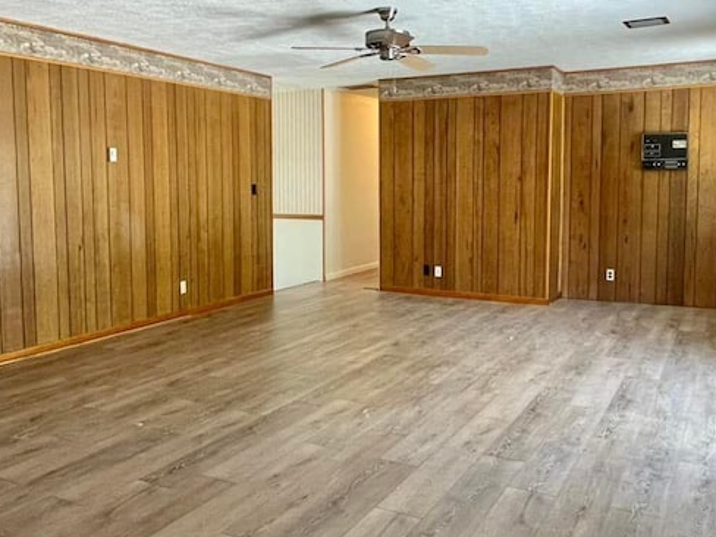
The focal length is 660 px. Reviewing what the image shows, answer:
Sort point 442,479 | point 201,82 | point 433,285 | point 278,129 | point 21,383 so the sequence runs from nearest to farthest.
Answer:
1. point 442,479
2. point 21,383
3. point 201,82
4. point 433,285
5. point 278,129

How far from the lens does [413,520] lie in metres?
2.60

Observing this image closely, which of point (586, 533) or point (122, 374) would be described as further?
point (122, 374)

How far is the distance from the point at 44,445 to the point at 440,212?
5.03 metres

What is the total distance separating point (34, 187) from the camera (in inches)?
195

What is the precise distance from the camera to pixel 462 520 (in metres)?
2.60

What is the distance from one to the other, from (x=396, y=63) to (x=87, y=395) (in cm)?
418

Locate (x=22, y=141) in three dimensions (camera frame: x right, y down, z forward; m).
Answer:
(-2.47, -0.94, 4.83)

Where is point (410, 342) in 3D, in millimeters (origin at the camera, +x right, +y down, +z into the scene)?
(416, 590, 5366)

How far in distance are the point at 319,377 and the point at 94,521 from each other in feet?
6.57

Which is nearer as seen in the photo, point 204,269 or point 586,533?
point 586,533

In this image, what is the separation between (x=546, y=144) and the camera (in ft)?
22.3

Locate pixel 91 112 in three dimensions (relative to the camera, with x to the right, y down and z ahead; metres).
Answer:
(-2.17, -1.27, 5.33)

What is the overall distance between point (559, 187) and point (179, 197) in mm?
4018

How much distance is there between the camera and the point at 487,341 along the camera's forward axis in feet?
17.8

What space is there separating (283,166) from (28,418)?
5740 millimetres

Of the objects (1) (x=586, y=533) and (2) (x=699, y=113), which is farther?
(2) (x=699, y=113)

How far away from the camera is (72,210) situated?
207 inches

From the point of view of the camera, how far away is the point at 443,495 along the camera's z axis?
2.81 m

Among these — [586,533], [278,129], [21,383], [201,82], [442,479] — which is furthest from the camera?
[278,129]

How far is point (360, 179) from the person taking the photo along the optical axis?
947 cm

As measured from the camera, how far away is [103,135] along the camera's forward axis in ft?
17.9

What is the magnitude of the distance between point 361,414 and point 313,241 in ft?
17.4
